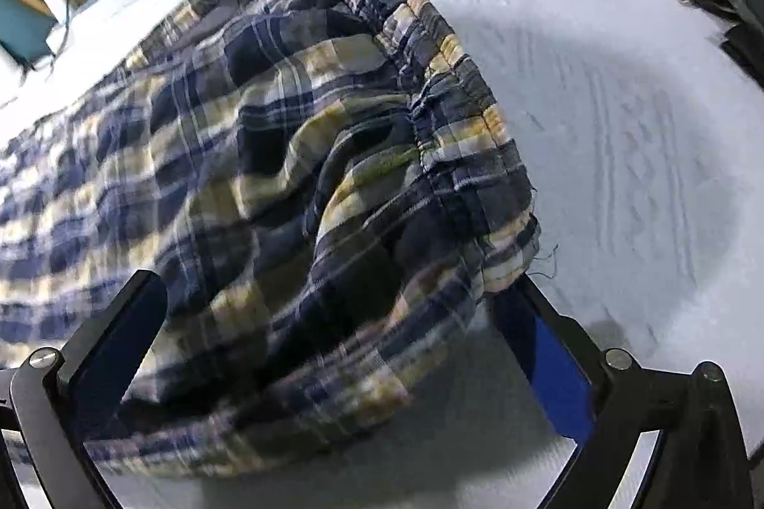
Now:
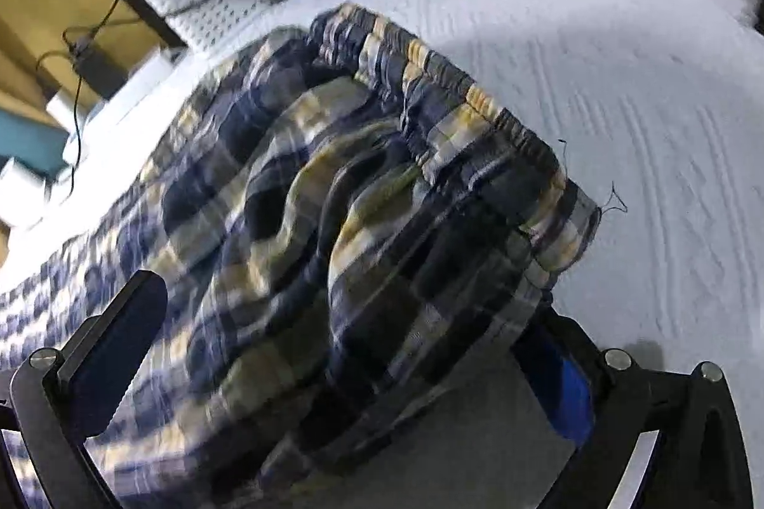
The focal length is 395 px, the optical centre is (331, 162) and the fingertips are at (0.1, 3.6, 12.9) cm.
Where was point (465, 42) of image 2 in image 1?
[463, 3]
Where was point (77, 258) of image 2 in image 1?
[51, 138]
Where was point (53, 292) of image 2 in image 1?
[18, 168]
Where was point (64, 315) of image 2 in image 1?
[27, 192]
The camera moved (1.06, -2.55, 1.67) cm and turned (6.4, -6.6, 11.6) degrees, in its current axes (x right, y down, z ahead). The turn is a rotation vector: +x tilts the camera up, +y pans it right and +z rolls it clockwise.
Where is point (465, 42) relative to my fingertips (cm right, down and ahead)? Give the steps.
Match in image 1: (463, 3)
Lens distortion: too large to triangulate
Estimated depth ≈ 18.1 cm
Right of the camera ≈ 6.7 cm
Down from the camera ≈ -6.0 cm
From the fingertips = (right, down, depth) − fingertips = (6.7, -6.0, 18.1) − (0.1, 3.6, 12.9) = (6.6, -9.6, 5.2) cm
Between the fingers? no
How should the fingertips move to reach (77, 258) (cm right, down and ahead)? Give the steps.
Match in image 1: (51, 138)
Lens distortion: too large to triangulate
Estimated depth ≈ 23.0 cm
Right of the camera ≈ -17.9 cm
Down from the camera ≈ 6.8 cm
From the fingertips = (right, down, depth) − fingertips = (-17.9, 6.8, 23.0) − (0.1, 3.6, 12.9) = (-18.0, 3.2, 10.1) cm
Between the fingers? no
